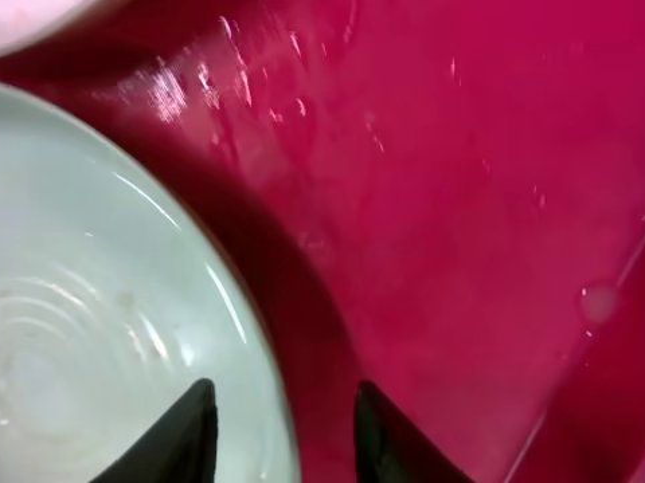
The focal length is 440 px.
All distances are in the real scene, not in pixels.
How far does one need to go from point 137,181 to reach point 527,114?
0.090 m

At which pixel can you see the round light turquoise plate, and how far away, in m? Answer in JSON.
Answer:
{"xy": [61, 334], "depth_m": 0.132}

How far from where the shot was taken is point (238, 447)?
0.123m

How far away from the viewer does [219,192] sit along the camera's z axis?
4.31 inches

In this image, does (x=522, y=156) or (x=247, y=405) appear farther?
(x=247, y=405)

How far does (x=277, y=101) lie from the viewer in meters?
0.102

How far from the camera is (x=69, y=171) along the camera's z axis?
0.112 meters

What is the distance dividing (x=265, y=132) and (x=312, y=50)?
0.021 meters

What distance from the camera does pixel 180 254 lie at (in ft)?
0.360

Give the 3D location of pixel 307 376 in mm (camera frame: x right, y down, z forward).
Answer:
(-4, 36, 116)

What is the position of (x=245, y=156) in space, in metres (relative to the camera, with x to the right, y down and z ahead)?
(-0.019, -0.021, 0.106)

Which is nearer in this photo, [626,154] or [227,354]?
[626,154]

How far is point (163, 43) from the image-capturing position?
0.342ft

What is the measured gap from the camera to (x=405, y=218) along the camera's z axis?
0.102m

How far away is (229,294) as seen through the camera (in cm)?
11.0

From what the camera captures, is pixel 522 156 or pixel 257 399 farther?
pixel 257 399

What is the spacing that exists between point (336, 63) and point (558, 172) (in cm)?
5.2
